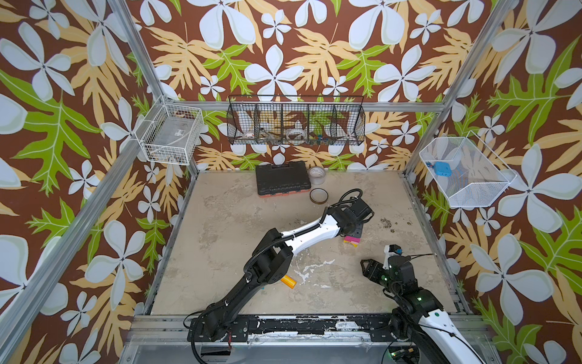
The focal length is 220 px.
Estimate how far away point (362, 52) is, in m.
0.801
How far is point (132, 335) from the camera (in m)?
0.743
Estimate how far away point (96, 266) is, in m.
0.613
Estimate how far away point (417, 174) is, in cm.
119.4
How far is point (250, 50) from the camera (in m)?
0.797
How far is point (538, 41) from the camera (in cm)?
61.0
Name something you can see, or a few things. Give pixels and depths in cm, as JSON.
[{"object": "magenta wood block", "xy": [356, 240], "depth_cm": 91.4}, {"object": "orange cylinder block", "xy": [290, 282], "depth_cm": 84.6}, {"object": "yellow block", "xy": [354, 245], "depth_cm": 94.1}, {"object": "black base rail", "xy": [335, 328], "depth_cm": 76.4}, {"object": "black tool case", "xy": [291, 177], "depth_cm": 115.4}, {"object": "blue object in basket", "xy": [442, 168], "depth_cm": 87.3}]
